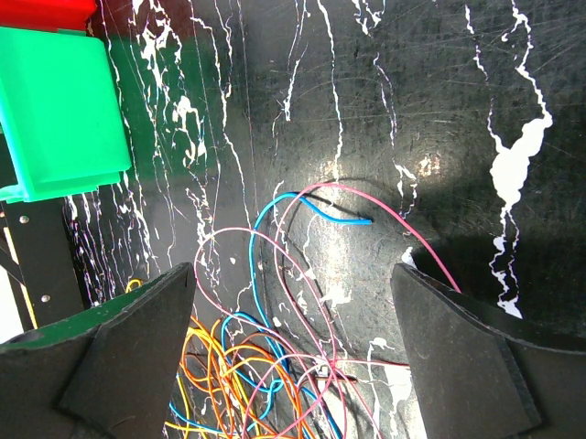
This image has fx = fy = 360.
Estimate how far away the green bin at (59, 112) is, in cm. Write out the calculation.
Real size ≈ 11.6 cm
Opposite edges: (65, 34), (65, 195)
Size in the image = 195 - 34 = 161 px
Distance = focal length · real size / size in the image = 360 · 11.6 / 161 = 25.9 cm
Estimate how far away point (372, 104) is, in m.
0.14
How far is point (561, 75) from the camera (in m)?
0.10
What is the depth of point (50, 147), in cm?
24.9
